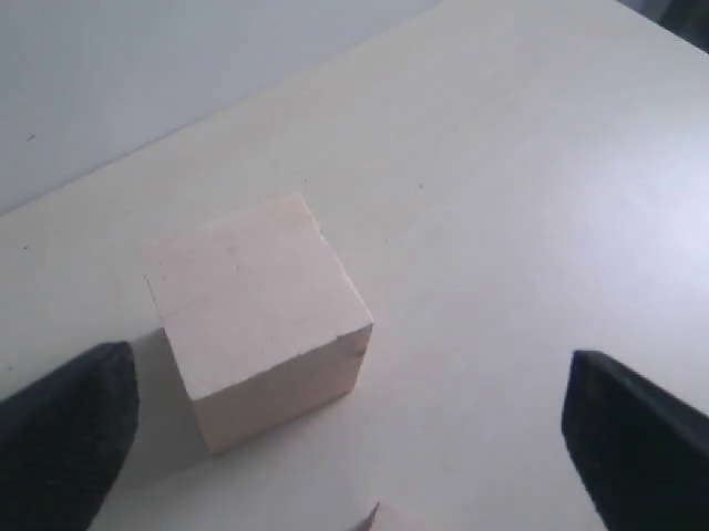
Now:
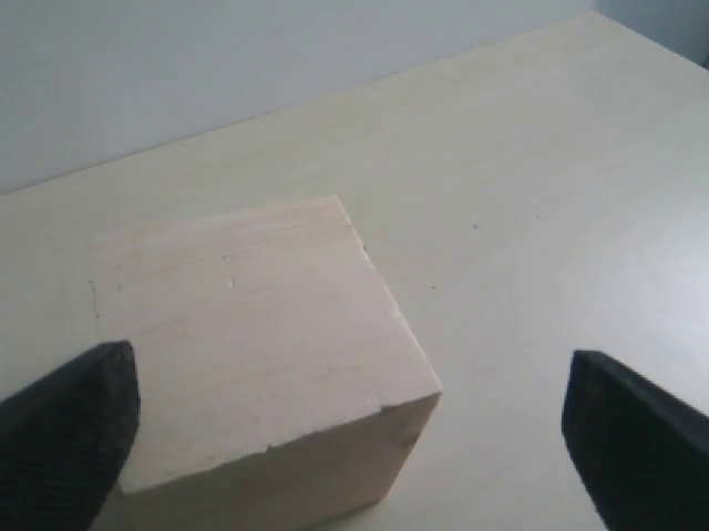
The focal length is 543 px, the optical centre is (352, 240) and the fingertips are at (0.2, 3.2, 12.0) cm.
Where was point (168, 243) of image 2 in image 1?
[190, 244]
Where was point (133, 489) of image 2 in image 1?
[198, 397]
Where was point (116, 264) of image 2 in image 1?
[159, 262]
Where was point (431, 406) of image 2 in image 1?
[369, 331]
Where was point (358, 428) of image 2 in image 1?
[325, 350]
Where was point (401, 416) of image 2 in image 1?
[351, 340]
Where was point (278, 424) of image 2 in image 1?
[276, 353]
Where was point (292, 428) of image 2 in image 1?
[284, 354]
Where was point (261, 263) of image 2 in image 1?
[253, 251]
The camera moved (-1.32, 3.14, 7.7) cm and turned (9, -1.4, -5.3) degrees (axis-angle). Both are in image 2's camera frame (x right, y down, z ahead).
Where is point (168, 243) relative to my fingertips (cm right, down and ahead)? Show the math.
Match in image 1: (190, 244)
Lens distortion: small
Without the rotation = (190, 244) rotated by (-9, 1.4, 5.3) degrees = (199, 315)
Shift in y = 315 - 243 = 72 px
Pixels from centre = 315 - 240 = 75 px
Depth = (focal length × move down - pixels from centre × move ahead) / shift = (543 × 3.14 - 75 × 7.7) / 72 = (1705.02 - 577.5) / 72 = 1127.52 / 72 = 15.7 cm
Right of the camera = (x - centre x) × depth / focal length = (168 - 352) × 15.7 / 543 = -5.3 cm
Down from the camera = (y - centre y) × depth / focal length = (243 - 240) × 15.7 / 543 = 0.1 cm
From the fingertips = (right, down, depth) - fingertips = (-5.3, 0.1, 15.7) - (0.2, 3.2, 12.0) = (-5.5, -3.1, 3.7) cm
If I closed now, would that point be between the fingertips? no
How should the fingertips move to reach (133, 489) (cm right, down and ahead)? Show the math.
Match in image 1: (198, 397)
Lens distortion: small
Without the rotation = (198, 397) rotated by (-9, 1.4, 5.3) degrees = (185, 477)
Shift in x = 185 - 133 = 52 px
Pixels from centre = 185 - 352 = -167 px
Depth = (focal length × move right - pixels from centre × move ahead) / shift = (543 × (-1.32) - (-167) × 7.7) / 52 = (-716.76 - (-1285.9)) / 52 = 569.14 / 52 = 10.9 cm
Right of the camera = (x - centre x) × depth / focal length = (133 - 352) × 10.9 / 543 = -4.4 cm
Down from the camera = (y - centre y) × depth / focal length = (489 - 240) × 10.9 / 543 = 5.0 cm
From the fingertips = (right, down, depth) - fingertips = (-4.4, 5.0, 10.9) - (0.2, 3.2, 12.0) = (-4.6, 1.8, -1.1) cm
If I closed now, would that point be between the fingertips? maybe
